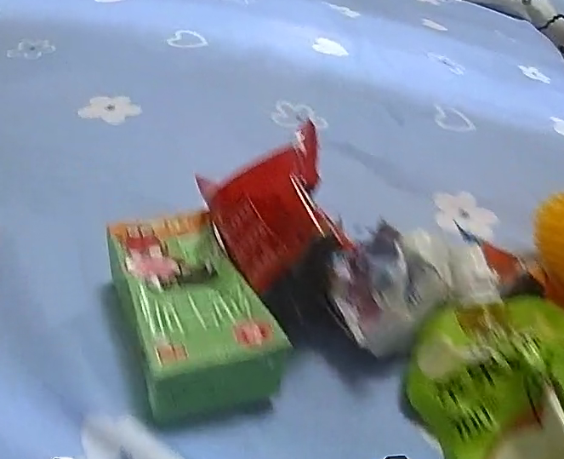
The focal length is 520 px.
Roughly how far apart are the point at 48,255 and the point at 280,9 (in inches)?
17.47

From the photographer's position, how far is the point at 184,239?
21.9cm

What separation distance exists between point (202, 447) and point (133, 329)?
54 millimetres

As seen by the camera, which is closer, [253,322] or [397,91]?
[253,322]

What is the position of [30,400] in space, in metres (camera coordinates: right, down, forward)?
(-0.097, 0.063, 0.180)

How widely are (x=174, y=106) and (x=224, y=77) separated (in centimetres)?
6.4

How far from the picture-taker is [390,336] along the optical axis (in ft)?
0.679

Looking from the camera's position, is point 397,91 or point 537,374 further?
point 397,91

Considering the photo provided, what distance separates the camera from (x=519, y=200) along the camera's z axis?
347mm

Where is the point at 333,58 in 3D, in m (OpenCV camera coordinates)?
(0.051, -0.166, 0.493)

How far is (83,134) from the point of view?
0.333m

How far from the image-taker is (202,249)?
0.708ft

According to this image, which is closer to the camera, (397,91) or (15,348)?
(15,348)

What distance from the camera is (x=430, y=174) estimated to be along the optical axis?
35.5cm

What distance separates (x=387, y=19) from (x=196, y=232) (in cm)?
52.4

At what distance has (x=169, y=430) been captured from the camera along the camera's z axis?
0.590 feet

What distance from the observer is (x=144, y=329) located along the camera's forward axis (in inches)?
7.02
